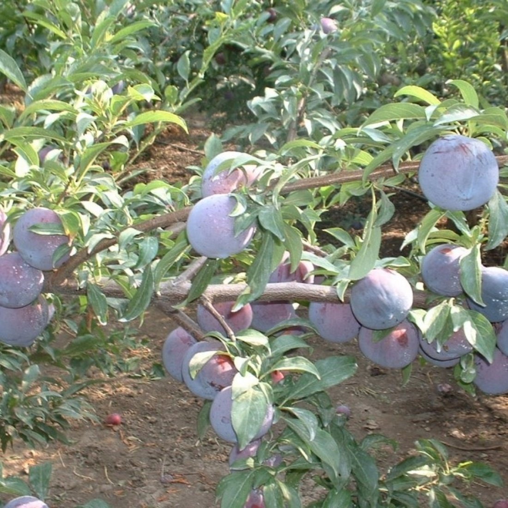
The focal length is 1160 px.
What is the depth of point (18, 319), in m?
1.05
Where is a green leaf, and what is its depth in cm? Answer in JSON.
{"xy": [258, 271], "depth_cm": 91.9}
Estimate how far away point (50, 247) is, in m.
0.99
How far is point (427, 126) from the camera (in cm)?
82.5
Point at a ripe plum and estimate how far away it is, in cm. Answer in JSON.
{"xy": [458, 172], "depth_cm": 83.8}
